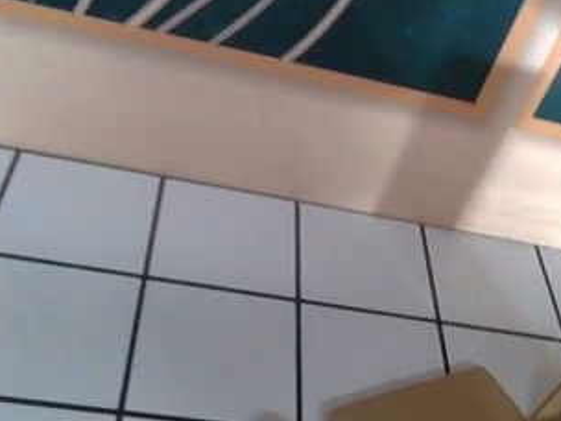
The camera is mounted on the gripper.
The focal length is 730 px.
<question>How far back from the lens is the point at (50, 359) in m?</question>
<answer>0.409 m</answer>
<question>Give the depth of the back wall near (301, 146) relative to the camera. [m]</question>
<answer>0.523 m</answer>
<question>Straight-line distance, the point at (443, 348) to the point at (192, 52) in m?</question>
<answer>0.252 m</answer>
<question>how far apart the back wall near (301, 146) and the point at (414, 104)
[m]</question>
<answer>0.084 m</answer>
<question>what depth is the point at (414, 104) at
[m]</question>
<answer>0.499 m</answer>
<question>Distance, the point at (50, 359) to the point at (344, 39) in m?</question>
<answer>0.260 m</answer>
